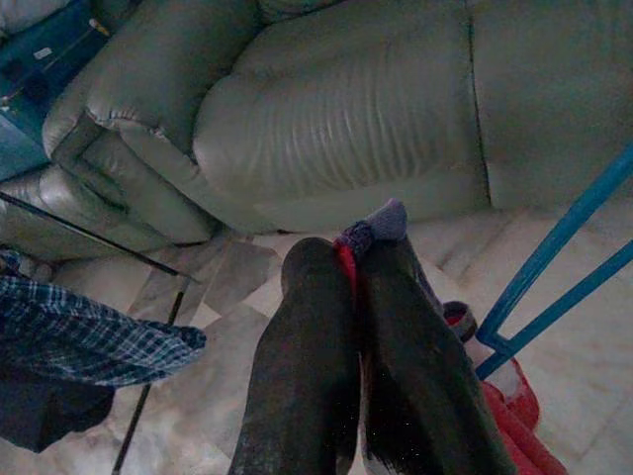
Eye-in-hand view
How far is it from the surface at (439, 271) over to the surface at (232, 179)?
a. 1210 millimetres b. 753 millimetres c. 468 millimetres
c

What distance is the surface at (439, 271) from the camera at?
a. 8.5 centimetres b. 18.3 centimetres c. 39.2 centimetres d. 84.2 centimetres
d

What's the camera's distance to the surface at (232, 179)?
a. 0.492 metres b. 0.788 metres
b

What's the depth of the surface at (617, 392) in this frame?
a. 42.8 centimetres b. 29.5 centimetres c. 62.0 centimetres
c

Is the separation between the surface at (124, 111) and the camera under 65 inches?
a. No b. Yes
b

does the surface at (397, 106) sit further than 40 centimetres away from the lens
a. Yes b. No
a

